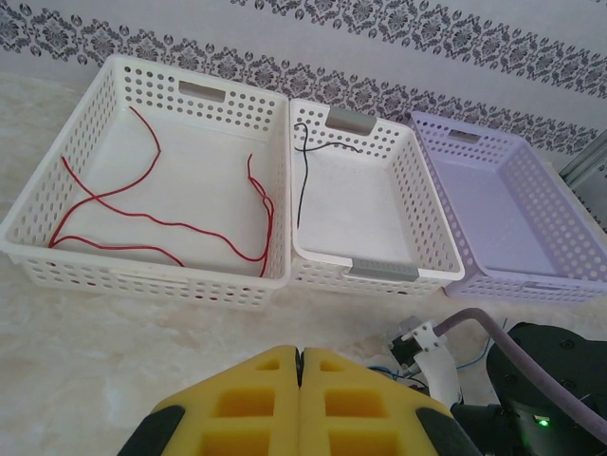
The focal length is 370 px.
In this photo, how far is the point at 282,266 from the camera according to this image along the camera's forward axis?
14.90 inches

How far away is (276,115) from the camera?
0.575 m

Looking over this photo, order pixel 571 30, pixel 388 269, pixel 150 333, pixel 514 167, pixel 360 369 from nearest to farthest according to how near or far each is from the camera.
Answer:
pixel 360 369 < pixel 150 333 < pixel 388 269 < pixel 571 30 < pixel 514 167

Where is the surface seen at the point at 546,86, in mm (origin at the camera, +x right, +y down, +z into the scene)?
(468, -270, 692)

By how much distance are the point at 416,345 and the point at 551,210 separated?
0.488m

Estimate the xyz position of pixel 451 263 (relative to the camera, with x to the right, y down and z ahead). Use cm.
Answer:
(18.9, 3.9, 45.3)

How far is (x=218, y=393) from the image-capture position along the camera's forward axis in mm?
70

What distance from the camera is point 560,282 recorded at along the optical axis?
0.471 meters

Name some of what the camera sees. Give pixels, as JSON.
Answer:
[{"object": "red cable", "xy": [171, 224]}]

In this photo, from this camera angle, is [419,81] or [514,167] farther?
[514,167]

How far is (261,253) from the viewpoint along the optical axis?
1.533 ft

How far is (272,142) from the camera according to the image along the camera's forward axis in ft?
1.900

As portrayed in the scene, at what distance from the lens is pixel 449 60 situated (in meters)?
0.627

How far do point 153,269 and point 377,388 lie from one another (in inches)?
11.50

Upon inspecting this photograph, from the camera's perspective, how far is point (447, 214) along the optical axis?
1.696 feet

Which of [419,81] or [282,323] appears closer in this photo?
[282,323]

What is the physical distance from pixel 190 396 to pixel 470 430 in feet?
0.886

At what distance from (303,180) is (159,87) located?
0.816ft
